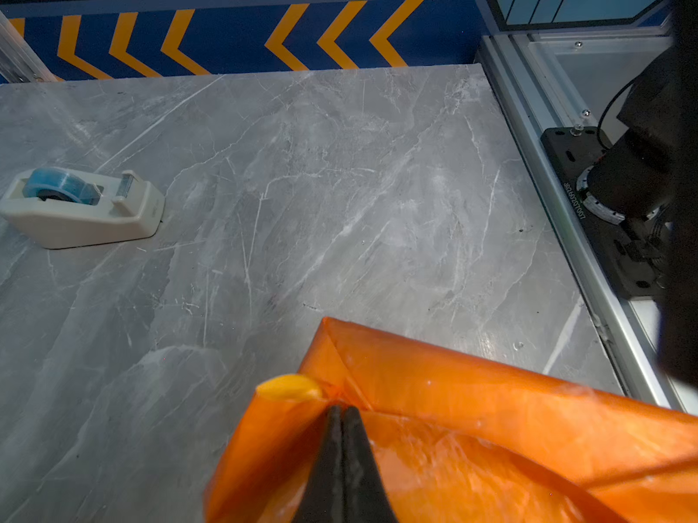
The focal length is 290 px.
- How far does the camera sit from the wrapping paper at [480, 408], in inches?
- 3.9 inches
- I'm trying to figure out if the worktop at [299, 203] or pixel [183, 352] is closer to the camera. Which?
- Pixel [183, 352]
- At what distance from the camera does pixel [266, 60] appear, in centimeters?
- 47.0 centimeters
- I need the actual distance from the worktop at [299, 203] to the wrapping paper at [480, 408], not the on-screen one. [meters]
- 0.253 meters
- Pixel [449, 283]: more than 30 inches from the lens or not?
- No
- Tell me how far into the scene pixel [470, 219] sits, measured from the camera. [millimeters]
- 298 millimeters
